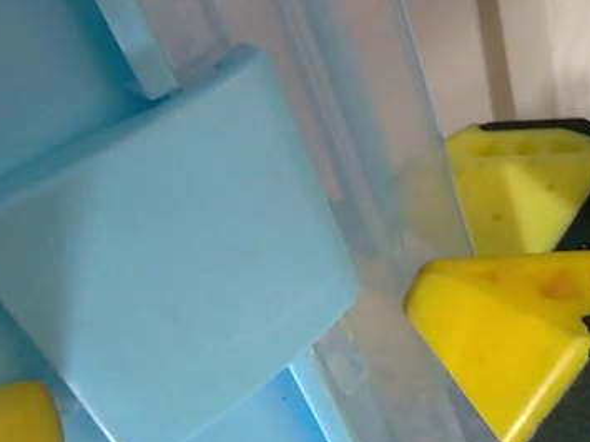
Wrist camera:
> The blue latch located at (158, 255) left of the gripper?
Yes.
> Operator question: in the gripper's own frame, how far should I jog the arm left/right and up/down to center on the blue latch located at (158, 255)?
3.2 cm to the left; 2.1 cm up.
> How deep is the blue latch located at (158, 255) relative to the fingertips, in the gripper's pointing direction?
1.0 cm.
